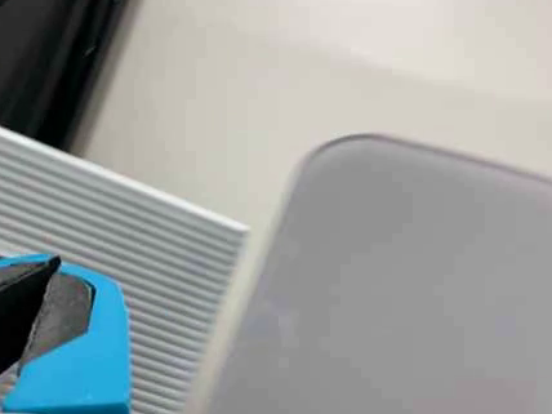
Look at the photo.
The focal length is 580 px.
[request] Pixel <163, 106> vs pixel <431, 228>: is the first one nearer the camera? True or false?
[reply] false
[request] What's the distance to pixel <381, 145> from the camera position?
[reply] approx. 0.323 m
[request] Distance from pixel <339, 328> to pixel <381, 145>?
[reply] approx. 0.101 m
[request] how far away is pixel <431, 228> from pixel <248, 47>
[reply] approx. 0.542 m
[request] how about pixel <248, 47>, is it farther than 0.5 m from the camera
True or false?
[reply] true
